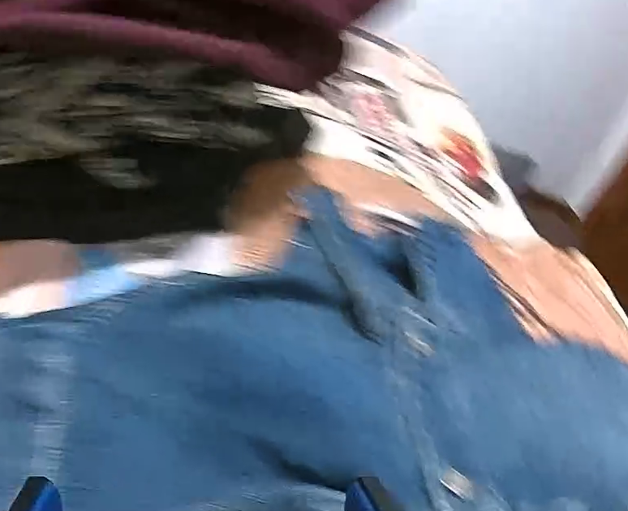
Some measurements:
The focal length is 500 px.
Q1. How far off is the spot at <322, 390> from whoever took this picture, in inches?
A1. 10.2 in

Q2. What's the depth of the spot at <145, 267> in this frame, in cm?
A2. 30.0 cm

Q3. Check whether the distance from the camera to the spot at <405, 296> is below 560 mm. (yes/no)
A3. yes

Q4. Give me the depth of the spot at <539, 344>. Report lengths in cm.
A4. 35.0 cm

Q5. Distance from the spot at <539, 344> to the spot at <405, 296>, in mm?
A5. 127 mm

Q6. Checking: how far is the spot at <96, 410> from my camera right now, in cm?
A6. 21.4 cm

